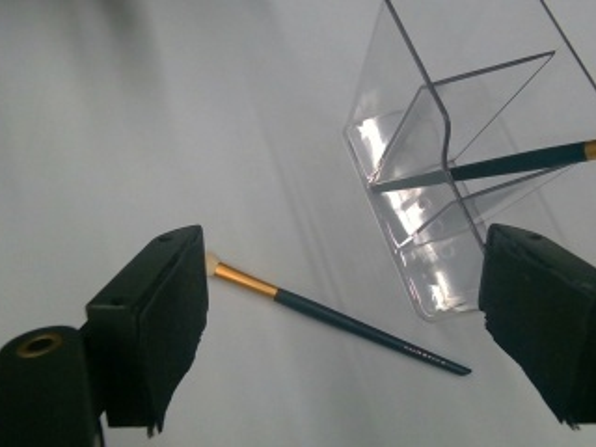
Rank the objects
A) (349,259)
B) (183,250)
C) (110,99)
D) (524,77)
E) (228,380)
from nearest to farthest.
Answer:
(183,250) → (524,77) → (228,380) → (349,259) → (110,99)

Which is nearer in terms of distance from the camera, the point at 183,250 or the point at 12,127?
the point at 183,250

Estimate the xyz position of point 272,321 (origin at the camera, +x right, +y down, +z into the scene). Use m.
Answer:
(-0.013, 0.052, 0.214)

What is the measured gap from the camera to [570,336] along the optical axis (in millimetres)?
67

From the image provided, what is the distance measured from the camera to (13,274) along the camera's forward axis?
0.21 metres

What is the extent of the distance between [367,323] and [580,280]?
0.16 meters

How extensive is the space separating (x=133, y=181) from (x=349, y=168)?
0.12m

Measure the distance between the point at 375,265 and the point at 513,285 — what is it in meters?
0.14

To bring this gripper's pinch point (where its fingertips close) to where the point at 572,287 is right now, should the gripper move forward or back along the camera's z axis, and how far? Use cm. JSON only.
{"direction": "back", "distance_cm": 4.6}

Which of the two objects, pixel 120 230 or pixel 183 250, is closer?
pixel 183 250

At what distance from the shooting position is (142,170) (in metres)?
0.23

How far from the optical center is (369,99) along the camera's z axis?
195 mm

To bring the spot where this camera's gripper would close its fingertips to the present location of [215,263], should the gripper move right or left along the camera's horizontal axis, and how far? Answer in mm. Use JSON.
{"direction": "left", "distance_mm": 55}

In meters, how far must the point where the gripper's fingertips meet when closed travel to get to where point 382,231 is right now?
0.12

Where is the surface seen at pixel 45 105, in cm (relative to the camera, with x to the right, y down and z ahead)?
(-14.9, -7.0, 24.3)

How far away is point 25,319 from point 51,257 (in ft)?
0.11

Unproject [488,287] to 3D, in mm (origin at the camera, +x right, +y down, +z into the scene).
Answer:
(44, 15, 91)

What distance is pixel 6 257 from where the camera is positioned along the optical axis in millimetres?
215

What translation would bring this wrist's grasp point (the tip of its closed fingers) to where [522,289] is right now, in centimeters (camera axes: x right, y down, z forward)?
(3.3, 0.7, -3.3)

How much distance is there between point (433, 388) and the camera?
20.8 centimetres

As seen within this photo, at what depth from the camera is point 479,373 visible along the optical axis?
21.1 centimetres

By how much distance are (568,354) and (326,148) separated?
0.631 feet

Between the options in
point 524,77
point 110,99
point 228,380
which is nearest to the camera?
point 524,77

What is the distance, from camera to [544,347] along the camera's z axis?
74mm

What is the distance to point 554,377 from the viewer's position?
2.84 inches

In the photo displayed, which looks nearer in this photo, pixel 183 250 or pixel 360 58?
pixel 183 250
